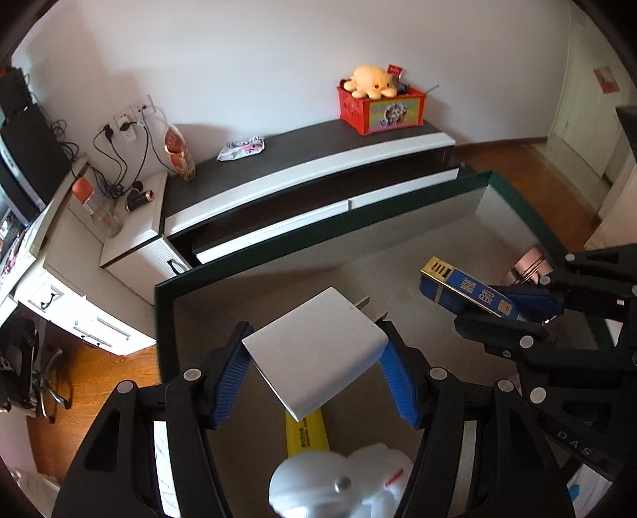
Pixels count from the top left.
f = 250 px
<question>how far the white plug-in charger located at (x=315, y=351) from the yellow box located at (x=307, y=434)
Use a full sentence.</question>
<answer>As the crow flies, the white plug-in charger located at (x=315, y=351) to the yellow box located at (x=307, y=434) is 6.7 cm.</answer>
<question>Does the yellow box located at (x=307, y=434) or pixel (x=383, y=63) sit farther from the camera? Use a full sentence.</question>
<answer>Of the yellow box located at (x=307, y=434) and pixel (x=383, y=63), the one with the larger depth is pixel (x=383, y=63).</answer>
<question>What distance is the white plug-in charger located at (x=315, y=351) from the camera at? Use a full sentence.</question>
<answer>The distance from the camera to the white plug-in charger located at (x=315, y=351) is 9.0 cm.</answer>
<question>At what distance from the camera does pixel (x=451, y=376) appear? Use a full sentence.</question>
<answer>From the viewpoint of this photo, pixel (x=451, y=376) is 7.1 cm away.</answer>
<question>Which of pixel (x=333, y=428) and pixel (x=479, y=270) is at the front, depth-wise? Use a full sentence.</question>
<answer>Of the two, pixel (x=333, y=428) and pixel (x=479, y=270), the one nearest the camera is pixel (x=333, y=428).</answer>
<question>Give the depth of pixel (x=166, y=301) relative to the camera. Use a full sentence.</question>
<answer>The scene depth at pixel (x=166, y=301) is 13.5 cm.</answer>
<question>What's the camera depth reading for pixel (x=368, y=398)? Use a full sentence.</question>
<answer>Pixel (x=368, y=398) appears at a camera distance of 13.4 cm.</answer>
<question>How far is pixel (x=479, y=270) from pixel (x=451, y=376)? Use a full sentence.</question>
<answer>In the real scene, pixel (x=479, y=270) and pixel (x=451, y=376) are separated by 13.9 cm, point to point.</answer>
